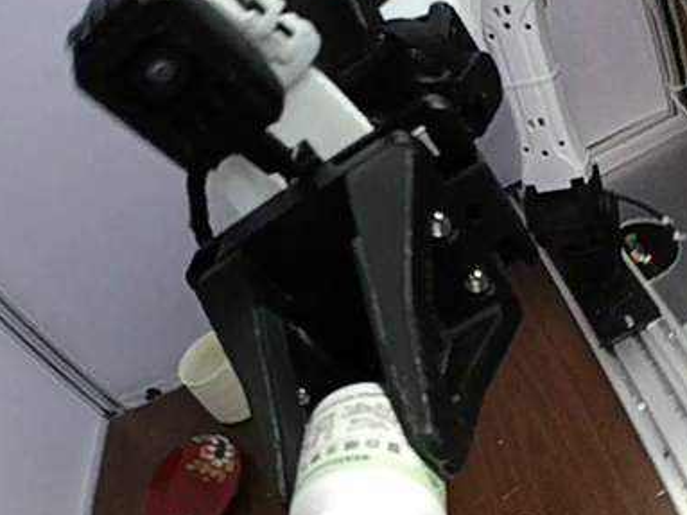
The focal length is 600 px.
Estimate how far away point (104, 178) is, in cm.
74.6
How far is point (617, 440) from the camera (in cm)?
49.0
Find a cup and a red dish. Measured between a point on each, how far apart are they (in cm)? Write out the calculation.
Cup: pixel (216, 379), depth: about 70.7 cm
Red dish: pixel (194, 488), depth: about 69.2 cm
Offset across the image: about 14.2 cm
Depth offset = 70.7 - 69.2 = 1.5 cm
Total distance = sqrt(offset across the image^2 + depth offset^2) = sqrt(14.2^2 + 1.5^2) = 14.3 cm
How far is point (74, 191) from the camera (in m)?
0.751
